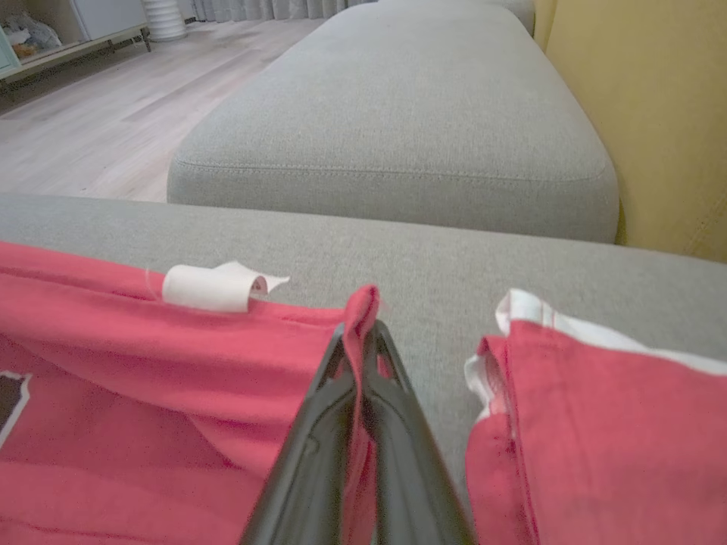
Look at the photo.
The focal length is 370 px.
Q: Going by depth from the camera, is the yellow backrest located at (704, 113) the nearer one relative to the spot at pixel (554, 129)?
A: Yes
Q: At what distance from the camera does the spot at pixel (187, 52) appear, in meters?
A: Roughly 2.411 meters.
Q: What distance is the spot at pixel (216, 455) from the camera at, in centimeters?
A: About 12.3 centimeters from the camera.
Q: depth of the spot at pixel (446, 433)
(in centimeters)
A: Estimated at 14.1 centimeters.
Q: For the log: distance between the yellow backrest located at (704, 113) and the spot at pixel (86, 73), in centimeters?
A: I get 287.1 centimeters.
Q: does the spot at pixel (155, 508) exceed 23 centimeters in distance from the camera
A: No
